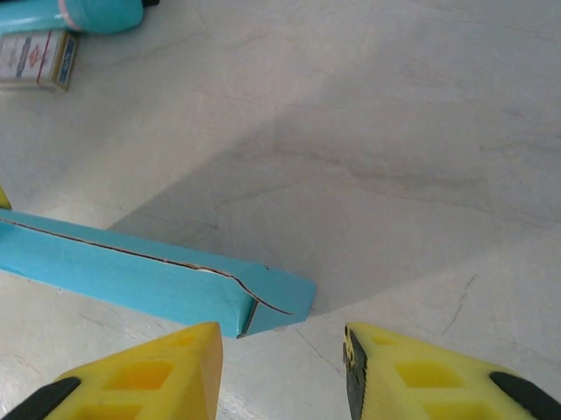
The camera is separated from the box at pixel 36,59 by 34.8 cm.
The up/down move of the end effector in its own frame that lines it up with the box at pixel 36,59 is 5.8 cm up.
Compared with the jaws, the box at pixel 36,59 is off to the left.
